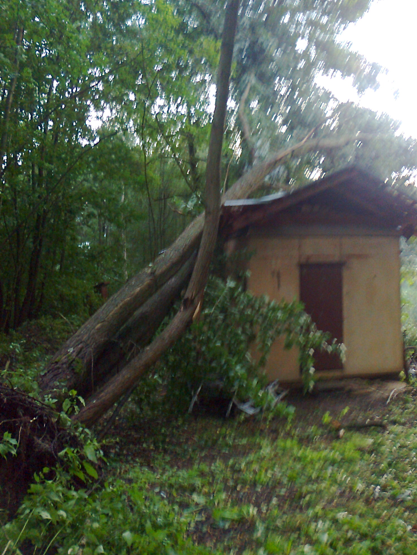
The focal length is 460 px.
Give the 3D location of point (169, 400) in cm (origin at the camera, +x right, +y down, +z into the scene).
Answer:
(-60, 189, 704)

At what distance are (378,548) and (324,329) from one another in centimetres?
491

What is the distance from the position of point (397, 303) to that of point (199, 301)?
4.19 meters

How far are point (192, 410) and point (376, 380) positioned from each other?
333cm

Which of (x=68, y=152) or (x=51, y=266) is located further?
(x=51, y=266)

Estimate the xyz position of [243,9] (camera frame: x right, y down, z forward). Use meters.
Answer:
(1.03, -8.03, 13.58)

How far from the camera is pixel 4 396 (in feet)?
12.1

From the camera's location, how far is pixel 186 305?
5.93m

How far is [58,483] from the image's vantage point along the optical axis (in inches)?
139

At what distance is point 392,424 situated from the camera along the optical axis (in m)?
6.06

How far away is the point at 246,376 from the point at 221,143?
3.04m

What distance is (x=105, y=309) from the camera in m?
6.45

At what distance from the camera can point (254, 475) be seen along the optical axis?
178 inches

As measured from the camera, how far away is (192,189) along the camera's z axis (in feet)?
23.1

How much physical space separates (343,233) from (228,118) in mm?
7377

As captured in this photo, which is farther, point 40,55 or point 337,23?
point 337,23

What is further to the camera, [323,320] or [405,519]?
[323,320]

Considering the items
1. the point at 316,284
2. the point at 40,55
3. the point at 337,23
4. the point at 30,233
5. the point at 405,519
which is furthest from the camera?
the point at 337,23

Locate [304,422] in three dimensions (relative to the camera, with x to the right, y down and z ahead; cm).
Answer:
(132, 199, 628)

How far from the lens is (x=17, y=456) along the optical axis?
3609mm

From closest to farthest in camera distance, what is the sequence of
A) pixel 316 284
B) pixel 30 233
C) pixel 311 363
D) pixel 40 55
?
1. pixel 311 363
2. pixel 316 284
3. pixel 40 55
4. pixel 30 233

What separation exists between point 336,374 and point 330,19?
11.4 meters

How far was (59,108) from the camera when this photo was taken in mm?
10129
